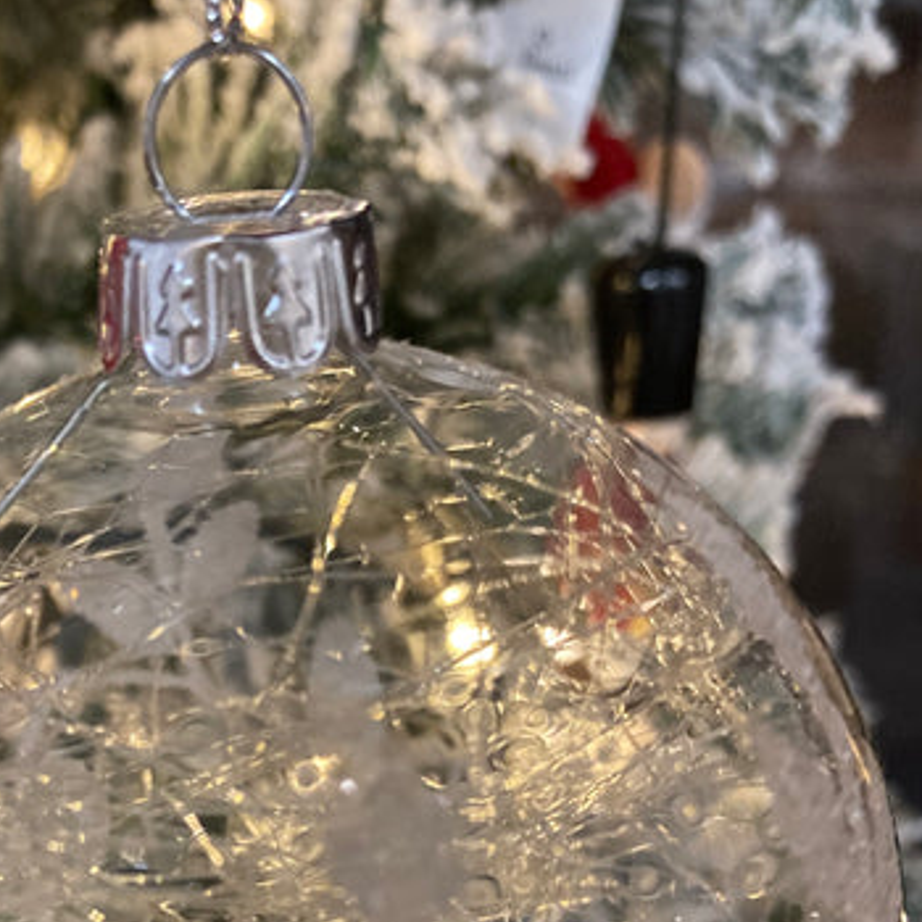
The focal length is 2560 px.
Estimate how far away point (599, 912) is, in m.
0.160
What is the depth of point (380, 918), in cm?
15.6
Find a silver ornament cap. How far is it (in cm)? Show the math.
Pixel: (238, 285)
Opposite edges: (101, 298), (378, 272)
Span in the image = sqrt((378 - 101)^2 + (298 - 272)^2) = 278 px
Physical span: about 1.8 cm
Depth = focal length * physical span / span in the image = 2560 * 1.8 / 278 = 16.6 cm
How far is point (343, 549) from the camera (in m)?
0.163
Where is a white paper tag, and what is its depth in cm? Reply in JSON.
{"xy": [559, 19], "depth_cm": 27.1}
